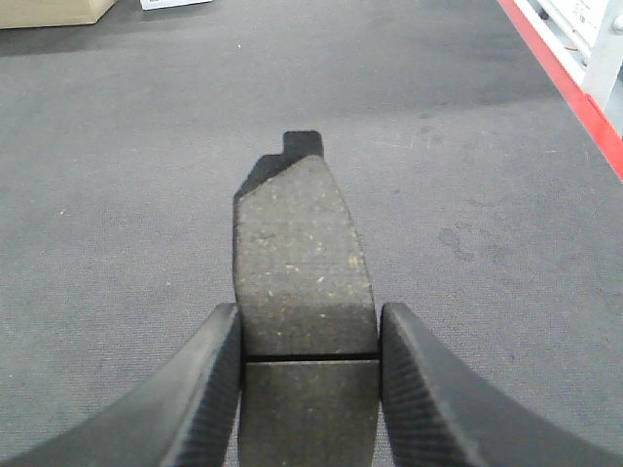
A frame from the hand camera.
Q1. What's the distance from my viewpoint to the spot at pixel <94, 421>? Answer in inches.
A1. 2.7 in

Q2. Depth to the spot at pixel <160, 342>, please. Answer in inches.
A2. 16.2 in

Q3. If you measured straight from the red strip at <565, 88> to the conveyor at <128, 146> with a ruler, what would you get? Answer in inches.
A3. 22.9 in

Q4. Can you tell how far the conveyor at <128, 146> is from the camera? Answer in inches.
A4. 24.9 in

